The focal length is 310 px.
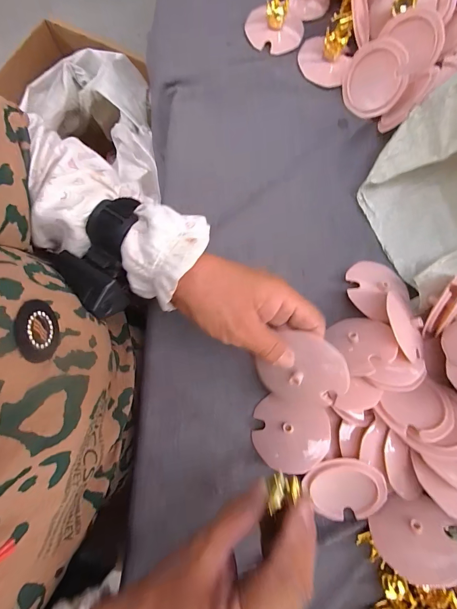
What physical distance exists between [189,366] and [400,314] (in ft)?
0.77

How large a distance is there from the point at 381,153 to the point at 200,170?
0.22 m

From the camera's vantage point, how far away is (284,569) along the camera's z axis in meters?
0.18

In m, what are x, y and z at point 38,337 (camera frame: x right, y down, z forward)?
(-0.119, 0.021, 0.193)

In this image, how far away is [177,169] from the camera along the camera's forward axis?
1.290ft

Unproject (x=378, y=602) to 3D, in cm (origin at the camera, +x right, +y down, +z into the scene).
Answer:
(14.8, 29.4, 30.4)

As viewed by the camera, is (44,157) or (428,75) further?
(428,75)

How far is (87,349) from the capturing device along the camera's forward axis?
0.23 metres

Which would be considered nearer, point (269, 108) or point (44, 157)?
point (44, 157)

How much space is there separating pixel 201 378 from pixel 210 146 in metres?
0.29

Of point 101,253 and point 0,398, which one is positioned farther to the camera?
point 101,253

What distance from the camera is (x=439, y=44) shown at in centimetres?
36.7

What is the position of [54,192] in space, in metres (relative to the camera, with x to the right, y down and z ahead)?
(-0.137, -0.088, 0.242)

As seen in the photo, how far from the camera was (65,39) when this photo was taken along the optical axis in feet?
2.76

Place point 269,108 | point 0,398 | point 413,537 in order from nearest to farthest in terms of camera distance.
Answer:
point 0,398 → point 413,537 → point 269,108

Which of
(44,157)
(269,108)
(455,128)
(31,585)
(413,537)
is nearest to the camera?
(31,585)

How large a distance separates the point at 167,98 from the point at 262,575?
1.611 feet

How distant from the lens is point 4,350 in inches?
6.95

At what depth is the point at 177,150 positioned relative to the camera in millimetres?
397

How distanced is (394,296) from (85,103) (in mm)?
801

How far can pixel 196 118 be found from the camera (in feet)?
1.30

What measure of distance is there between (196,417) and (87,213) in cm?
22.6

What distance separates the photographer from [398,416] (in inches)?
11.81
